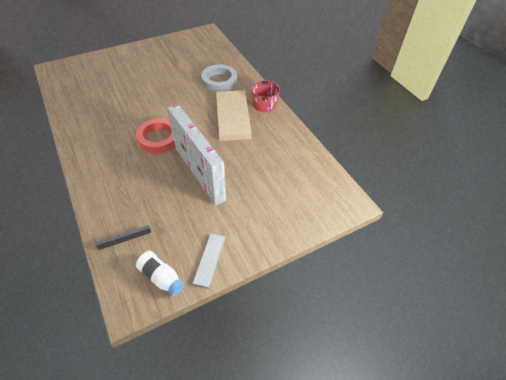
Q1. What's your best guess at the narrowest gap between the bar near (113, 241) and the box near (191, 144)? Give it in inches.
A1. 6.0 inches

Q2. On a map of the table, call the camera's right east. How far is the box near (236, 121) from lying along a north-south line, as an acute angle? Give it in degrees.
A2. 8 deg

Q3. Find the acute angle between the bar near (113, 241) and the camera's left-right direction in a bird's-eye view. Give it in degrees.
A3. 23 deg

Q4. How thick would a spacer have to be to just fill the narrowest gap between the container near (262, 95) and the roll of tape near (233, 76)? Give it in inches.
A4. 3.3 inches

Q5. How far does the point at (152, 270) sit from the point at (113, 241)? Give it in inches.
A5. 5.1 inches

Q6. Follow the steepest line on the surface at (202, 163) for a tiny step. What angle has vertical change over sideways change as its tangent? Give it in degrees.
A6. 90 deg

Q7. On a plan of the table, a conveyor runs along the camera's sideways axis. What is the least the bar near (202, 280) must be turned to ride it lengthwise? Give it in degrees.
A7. 77 deg

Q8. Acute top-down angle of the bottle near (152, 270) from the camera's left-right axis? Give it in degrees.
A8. 39 deg

